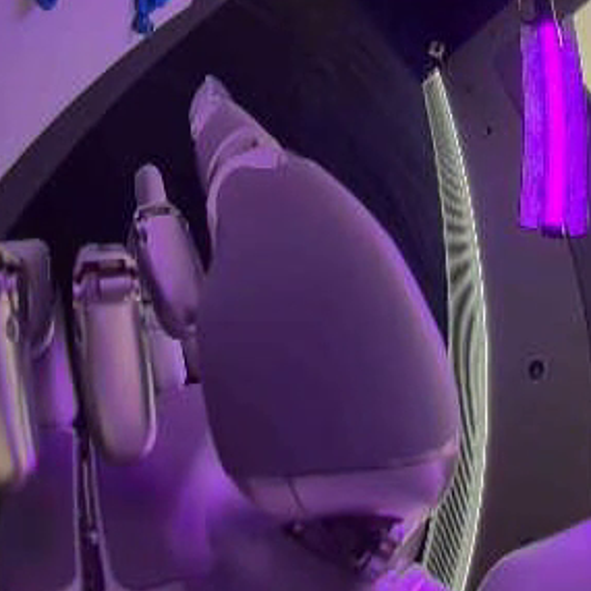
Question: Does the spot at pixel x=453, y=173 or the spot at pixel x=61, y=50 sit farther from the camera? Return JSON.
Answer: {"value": "spot at pixel x=453, y=173"}

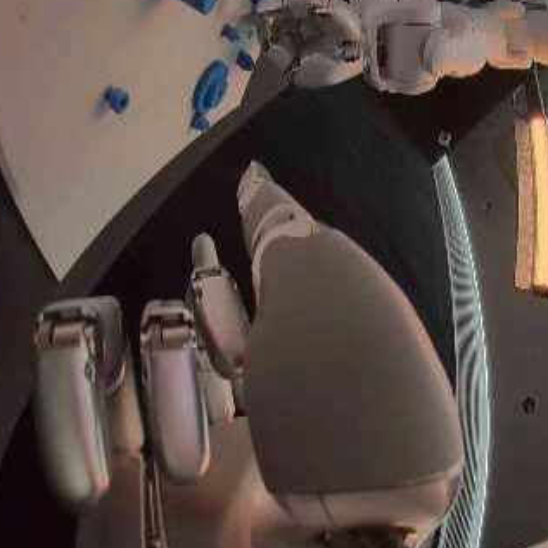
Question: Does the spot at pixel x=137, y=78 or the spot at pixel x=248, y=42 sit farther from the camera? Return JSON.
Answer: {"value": "spot at pixel x=248, y=42"}

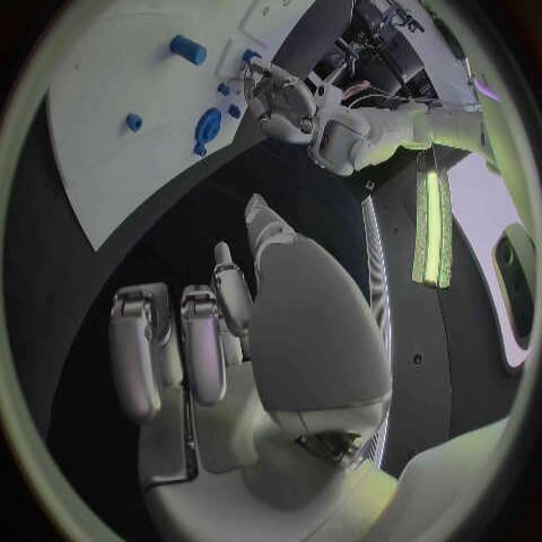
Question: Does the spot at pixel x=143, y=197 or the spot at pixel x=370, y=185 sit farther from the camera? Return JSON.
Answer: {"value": "spot at pixel x=370, y=185"}

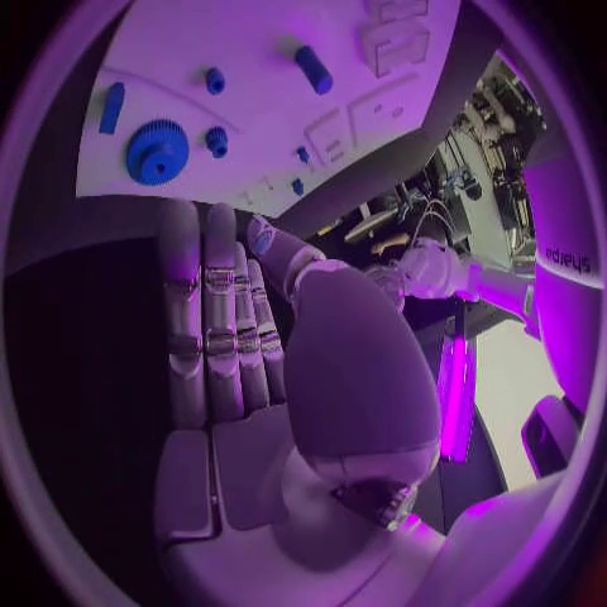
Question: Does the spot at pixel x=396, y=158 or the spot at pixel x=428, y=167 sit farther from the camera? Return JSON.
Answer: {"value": "spot at pixel x=428, y=167"}

